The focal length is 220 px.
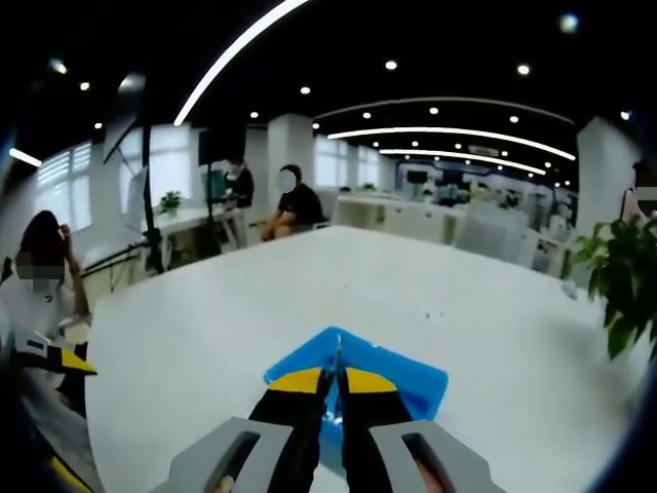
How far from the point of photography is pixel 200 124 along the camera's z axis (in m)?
2.965

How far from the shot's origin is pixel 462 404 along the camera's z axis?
19.8 centimetres

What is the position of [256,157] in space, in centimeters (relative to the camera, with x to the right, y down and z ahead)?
(-159.3, -218.6, 400.8)

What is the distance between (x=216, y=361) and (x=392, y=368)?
0.256 meters

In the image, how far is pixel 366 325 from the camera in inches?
14.94

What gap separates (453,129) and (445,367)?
4771 mm

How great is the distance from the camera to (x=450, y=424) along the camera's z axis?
174mm

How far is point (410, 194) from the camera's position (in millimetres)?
4940

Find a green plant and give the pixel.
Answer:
[620, 273]

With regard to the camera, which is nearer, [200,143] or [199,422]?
[199,422]

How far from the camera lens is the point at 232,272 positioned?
584mm

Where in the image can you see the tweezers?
(337, 359)

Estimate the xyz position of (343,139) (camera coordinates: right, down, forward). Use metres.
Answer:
(0.312, -3.249, 5.117)

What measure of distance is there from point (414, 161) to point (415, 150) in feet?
1.051

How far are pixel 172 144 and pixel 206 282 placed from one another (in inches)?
158.44

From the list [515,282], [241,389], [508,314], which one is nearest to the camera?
[241,389]

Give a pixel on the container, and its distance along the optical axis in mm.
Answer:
(411, 378), 223 mm

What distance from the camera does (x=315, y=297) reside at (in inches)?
18.55

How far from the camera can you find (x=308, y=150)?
3920 mm

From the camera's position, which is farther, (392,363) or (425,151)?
(425,151)
